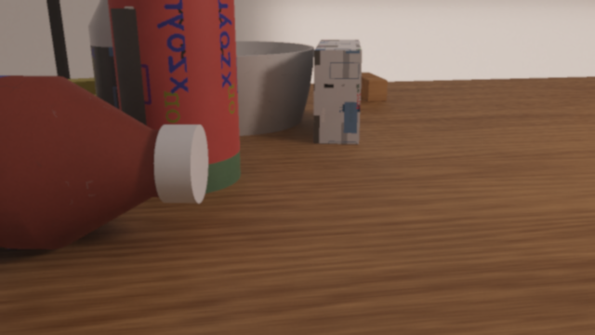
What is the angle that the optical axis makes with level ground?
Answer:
about 18 deg
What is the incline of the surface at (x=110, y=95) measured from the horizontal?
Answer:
about 90 deg
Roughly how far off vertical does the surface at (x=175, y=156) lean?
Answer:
about 28 deg
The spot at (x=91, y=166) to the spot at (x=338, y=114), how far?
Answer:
about 0.192m
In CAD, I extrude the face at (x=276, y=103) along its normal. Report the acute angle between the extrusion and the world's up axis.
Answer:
about 78 deg
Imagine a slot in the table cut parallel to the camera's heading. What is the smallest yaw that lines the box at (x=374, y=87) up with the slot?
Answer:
about 11 deg
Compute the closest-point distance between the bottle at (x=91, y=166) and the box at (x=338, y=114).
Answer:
about 0.140m
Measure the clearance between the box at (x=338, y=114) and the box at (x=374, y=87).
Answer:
about 0.073m
